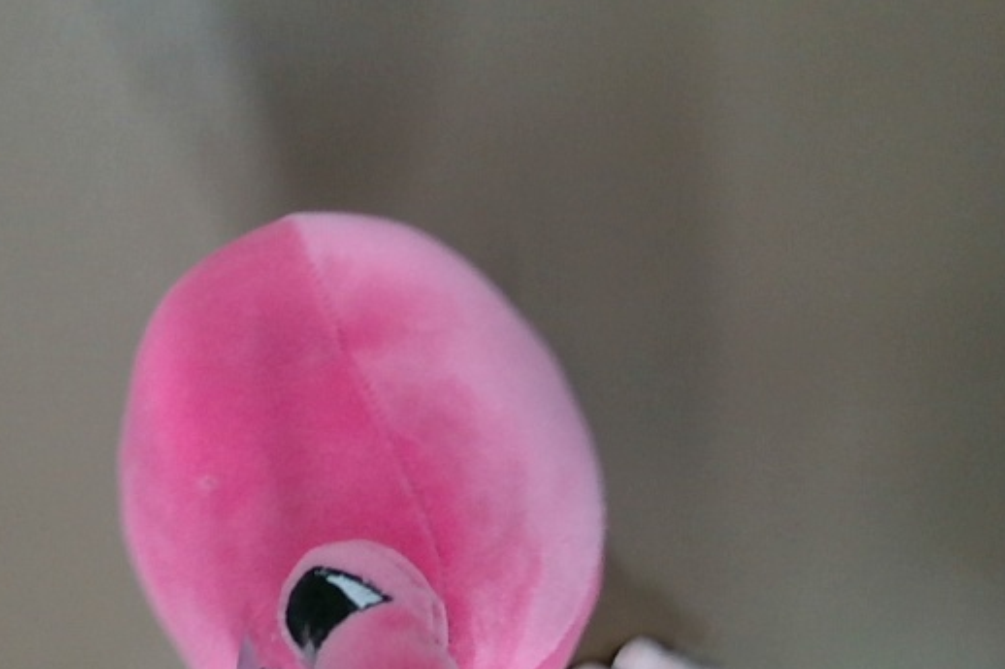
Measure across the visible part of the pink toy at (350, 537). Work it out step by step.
True size ≈ 12.3 cm
Opposite edges: (182, 654), (568, 387)
Size in the image = √((568 − 182)² + (654 − 387)²) = 469 px
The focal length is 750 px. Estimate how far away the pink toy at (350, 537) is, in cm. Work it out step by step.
Depth = focal length × true size ÷ size in the image = 750 × 12.3 ÷ 469 = 19.7 cm
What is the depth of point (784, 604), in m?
0.649
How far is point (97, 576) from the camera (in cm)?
50.8
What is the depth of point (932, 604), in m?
0.687
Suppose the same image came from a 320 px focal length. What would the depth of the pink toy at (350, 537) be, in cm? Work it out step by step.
Depth = focal length × true size ÷ size in the image = 320 × 12.3 ÷ 469 = 8.4 cm
